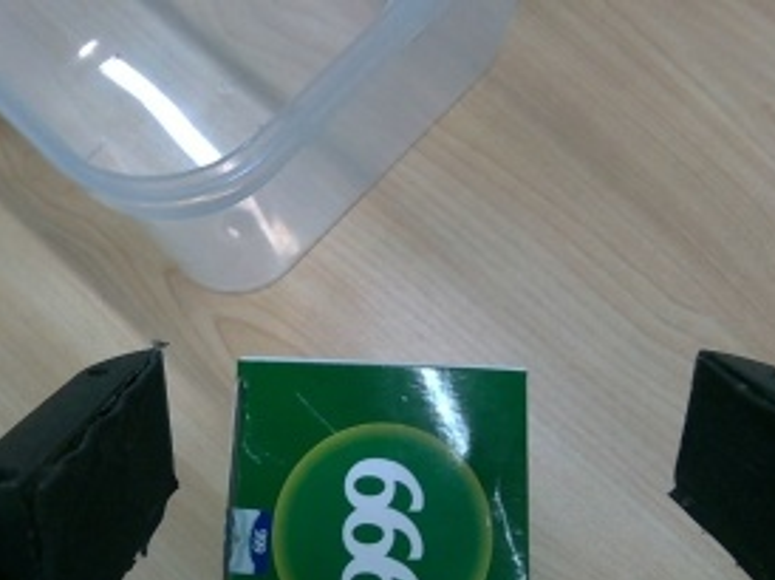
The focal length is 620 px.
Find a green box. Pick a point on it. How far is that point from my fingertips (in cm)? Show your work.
Where the fingertips would meet: pixel (417, 386), depth ≈ 11.2 cm
Green box: pixel (377, 558), depth ≈ 14.7 cm
Forward = object depth − fingertip depth = 14.7 − 11.2 = 3.5 cm
Right of the fingertips ≈ -0.7 cm
Down from the fingertips ≈ 4.4 cm
Straight-line distance = √(forward² + right² + down²) = √(3.5² + (-0.7)² + 4.4²) = 5.7 cm
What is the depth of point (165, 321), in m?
0.235
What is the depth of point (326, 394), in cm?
15.5
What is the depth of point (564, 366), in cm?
23.7
